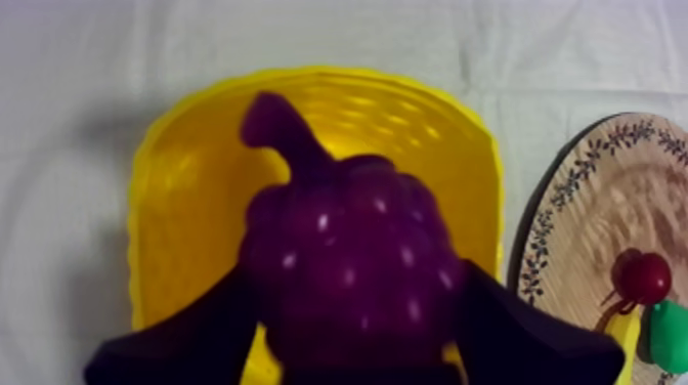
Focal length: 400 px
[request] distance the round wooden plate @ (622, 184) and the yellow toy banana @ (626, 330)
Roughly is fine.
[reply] approximately 14 centimetres
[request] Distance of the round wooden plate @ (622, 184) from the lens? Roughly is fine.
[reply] approximately 31 centimetres
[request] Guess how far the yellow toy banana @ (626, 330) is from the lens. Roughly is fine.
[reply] approximately 28 centimetres
